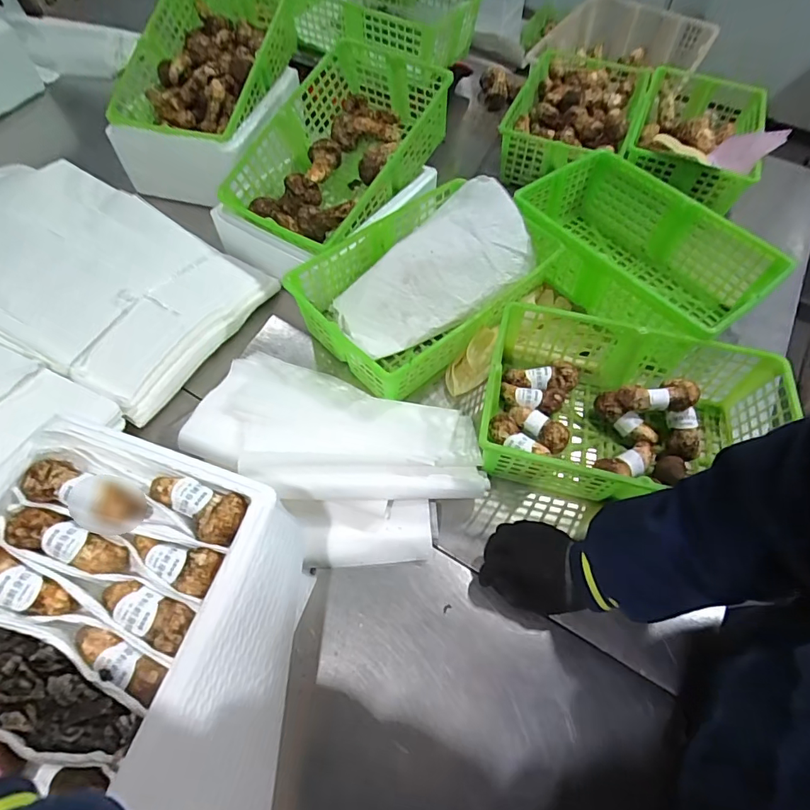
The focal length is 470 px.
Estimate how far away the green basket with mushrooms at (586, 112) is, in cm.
90.5
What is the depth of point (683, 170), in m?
0.84
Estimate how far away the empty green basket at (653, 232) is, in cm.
70.9
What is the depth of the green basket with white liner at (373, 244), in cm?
68.0
